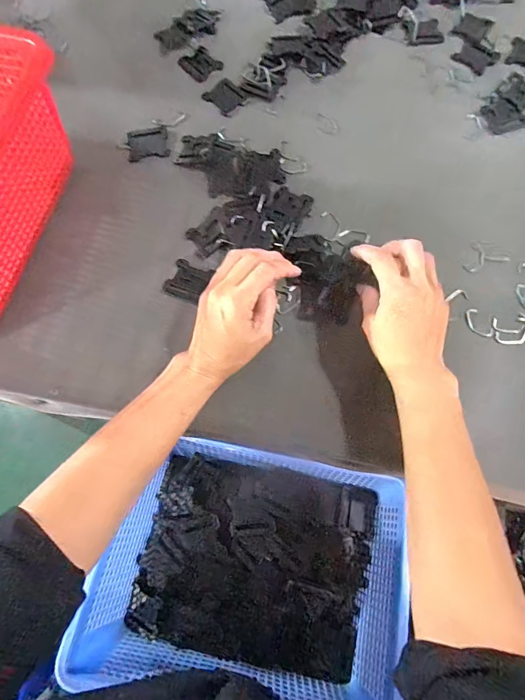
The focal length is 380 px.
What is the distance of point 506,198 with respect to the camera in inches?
16.91

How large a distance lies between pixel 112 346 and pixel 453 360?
0.414 meters

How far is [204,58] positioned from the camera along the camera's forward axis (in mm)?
515

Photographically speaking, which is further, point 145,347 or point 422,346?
point 145,347

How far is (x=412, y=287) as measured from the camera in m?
0.325

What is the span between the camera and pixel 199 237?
16.76 inches

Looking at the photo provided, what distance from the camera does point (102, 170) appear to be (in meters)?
0.446

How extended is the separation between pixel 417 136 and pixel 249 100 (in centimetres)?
21.9

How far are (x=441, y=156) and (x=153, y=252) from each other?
0.364m

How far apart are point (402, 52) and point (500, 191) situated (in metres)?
0.250

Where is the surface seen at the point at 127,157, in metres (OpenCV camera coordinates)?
(-0.164, -0.234, 0.458)

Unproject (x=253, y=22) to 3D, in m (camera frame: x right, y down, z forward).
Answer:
(-0.013, -0.468, 0.538)

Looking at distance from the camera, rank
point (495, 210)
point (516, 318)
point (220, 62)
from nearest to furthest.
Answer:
1. point (516, 318)
2. point (495, 210)
3. point (220, 62)

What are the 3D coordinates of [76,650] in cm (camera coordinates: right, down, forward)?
(-17.3, 27.9, 35.0)

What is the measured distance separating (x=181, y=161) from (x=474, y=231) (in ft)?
1.162

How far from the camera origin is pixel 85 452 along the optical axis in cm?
30.4

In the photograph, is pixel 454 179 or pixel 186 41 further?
pixel 186 41

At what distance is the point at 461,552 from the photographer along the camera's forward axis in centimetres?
26.9

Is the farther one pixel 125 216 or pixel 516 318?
pixel 125 216

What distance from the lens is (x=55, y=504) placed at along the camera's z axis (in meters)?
0.276

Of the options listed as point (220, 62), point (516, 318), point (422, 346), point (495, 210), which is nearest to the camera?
point (422, 346)

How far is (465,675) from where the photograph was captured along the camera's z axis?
0.230 m

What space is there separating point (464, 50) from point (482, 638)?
66.2 cm
